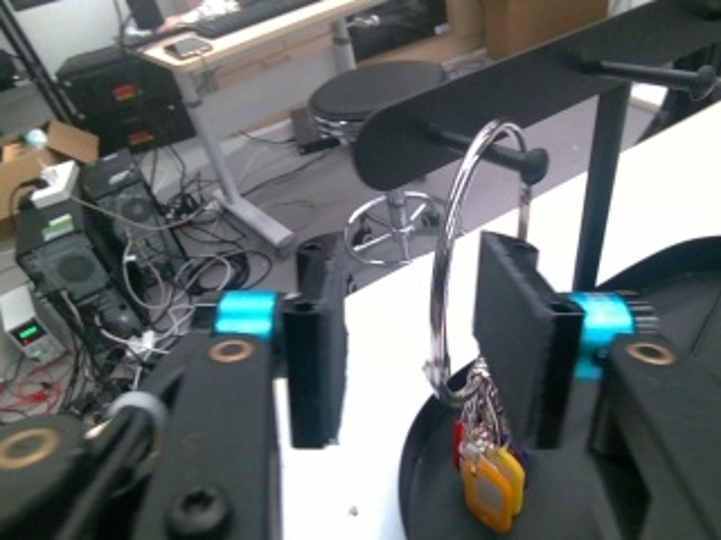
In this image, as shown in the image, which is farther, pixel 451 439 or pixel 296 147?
pixel 296 147

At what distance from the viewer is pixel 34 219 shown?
4.136ft

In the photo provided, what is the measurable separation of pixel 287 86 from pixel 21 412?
1.23 metres

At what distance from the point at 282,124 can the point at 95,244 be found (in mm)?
1284

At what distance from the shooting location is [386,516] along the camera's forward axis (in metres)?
0.24

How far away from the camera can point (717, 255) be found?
30.7 centimetres

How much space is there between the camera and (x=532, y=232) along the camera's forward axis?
39.8 cm

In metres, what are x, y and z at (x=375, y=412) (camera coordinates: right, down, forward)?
(0.009, 0.085, 0.292)

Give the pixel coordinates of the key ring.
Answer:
(456, 259)

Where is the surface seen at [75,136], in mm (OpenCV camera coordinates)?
(-1243, -585, 2144)

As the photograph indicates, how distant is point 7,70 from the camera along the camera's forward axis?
220.7 centimetres

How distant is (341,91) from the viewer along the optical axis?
1062 millimetres

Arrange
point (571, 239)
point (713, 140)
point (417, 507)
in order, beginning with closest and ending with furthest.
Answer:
point (417, 507)
point (571, 239)
point (713, 140)

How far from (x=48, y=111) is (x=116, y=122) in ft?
1.29

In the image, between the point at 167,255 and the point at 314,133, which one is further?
the point at 314,133

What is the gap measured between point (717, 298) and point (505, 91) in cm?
22.0

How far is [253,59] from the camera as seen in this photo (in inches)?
61.29

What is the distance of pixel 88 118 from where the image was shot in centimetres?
227.7
